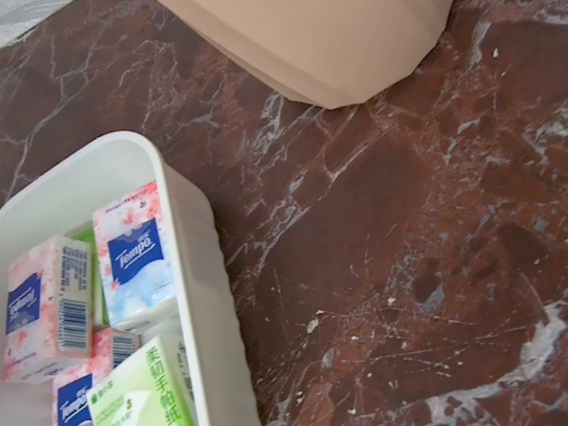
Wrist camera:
Estimate how far the spot at pixel (397, 363) lies from the spot at pixel (214, 150) in the physical scene. 21.0 centimeters.
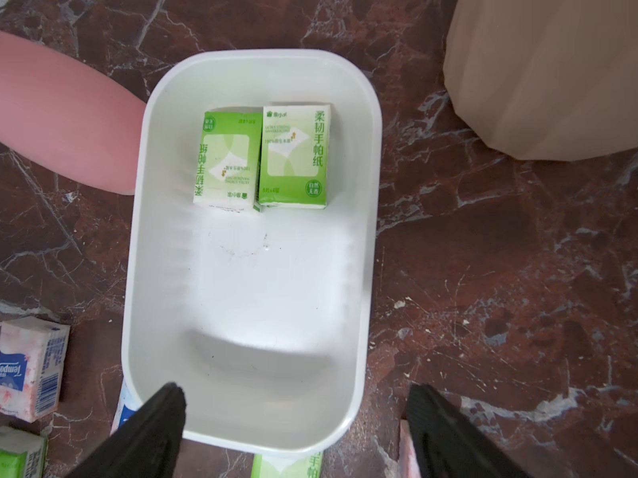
Estimate how far the spot at pixel (383, 206) lies from the spot at pixel (205, 187) in the physical scene. 14.9 centimeters.
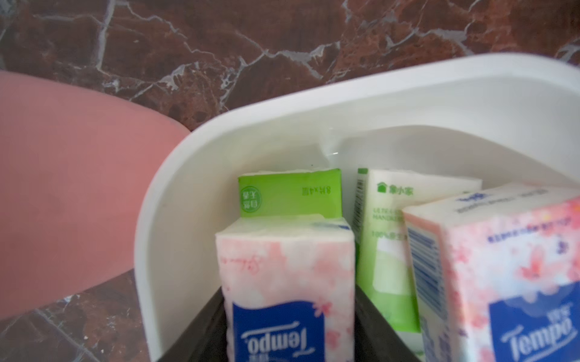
Estimate how far the spot at pixel (416, 312) lies from the spot at pixel (429, 215) in the physical scene. 4.9 centimeters.
